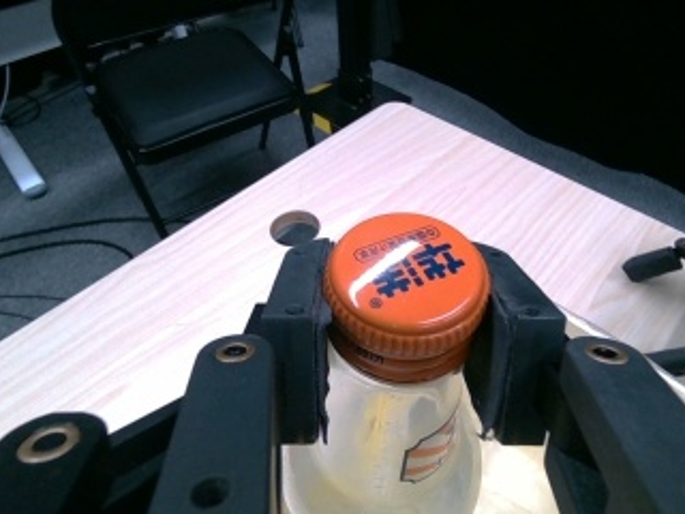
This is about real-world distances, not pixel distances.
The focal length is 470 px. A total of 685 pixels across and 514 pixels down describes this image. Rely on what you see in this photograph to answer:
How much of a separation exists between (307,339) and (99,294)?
412 millimetres

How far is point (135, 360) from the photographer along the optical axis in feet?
1.25

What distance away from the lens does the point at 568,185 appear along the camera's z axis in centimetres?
48.6

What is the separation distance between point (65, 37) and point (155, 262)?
1.851 feet

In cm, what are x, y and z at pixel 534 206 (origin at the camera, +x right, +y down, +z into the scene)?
(19.6, -5.1, 46.9)

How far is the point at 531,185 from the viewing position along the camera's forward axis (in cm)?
48.9

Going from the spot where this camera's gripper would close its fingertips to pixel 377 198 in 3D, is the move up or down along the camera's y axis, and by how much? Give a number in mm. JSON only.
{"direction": "up", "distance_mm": 69}

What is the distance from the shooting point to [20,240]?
4.568 ft

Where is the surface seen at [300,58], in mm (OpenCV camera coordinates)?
(-183, -873, 2051)

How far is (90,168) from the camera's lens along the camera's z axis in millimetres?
1600

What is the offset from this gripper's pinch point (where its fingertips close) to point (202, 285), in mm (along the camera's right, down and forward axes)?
(-140, 19, 313)

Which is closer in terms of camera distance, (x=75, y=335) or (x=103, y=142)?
(x=75, y=335)

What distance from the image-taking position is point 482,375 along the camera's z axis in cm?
8.7

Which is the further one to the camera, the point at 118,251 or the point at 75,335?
the point at 118,251

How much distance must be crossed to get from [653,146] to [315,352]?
1.39 meters

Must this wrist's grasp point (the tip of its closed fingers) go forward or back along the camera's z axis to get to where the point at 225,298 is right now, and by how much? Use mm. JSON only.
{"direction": "forward", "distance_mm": 302}

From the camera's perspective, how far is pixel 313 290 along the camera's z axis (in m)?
0.08

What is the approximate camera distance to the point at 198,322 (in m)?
0.40

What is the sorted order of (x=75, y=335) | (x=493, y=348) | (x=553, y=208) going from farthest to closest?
(x=553, y=208) > (x=75, y=335) > (x=493, y=348)

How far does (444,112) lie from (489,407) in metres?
1.61

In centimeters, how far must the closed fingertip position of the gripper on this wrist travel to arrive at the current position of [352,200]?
38.2

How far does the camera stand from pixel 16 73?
6.209 ft

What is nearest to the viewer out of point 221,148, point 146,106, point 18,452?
point 18,452

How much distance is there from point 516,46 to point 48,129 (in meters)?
1.68

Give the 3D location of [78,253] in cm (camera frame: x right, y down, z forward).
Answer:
(-75.7, -0.9, 134.7)

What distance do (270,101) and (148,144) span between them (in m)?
0.28

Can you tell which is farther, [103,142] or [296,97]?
[103,142]
